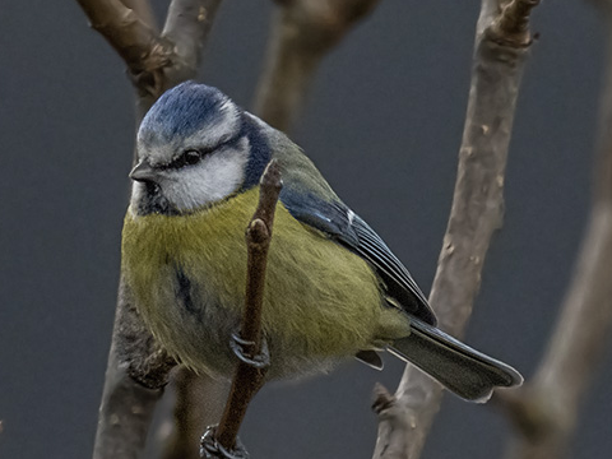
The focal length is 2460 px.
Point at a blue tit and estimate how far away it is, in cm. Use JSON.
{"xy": [302, 263], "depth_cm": 61.4}
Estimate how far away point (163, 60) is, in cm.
51.3
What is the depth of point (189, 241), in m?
0.598
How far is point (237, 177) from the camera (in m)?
0.610
